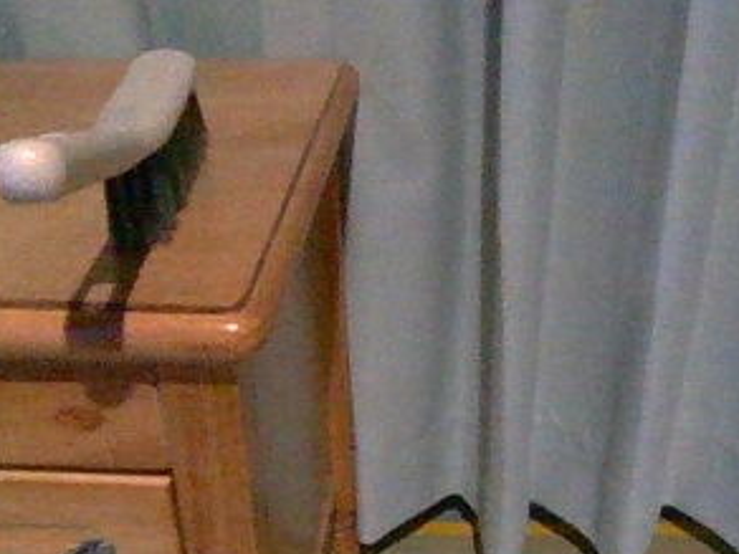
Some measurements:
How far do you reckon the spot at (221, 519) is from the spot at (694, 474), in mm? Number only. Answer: 619
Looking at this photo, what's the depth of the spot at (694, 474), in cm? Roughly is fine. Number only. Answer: 98
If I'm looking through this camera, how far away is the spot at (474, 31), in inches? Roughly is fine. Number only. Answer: 32
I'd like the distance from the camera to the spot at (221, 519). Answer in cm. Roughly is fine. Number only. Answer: 52
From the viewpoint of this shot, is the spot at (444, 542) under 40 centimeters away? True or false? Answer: False.
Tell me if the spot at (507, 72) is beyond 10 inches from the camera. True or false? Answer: True.
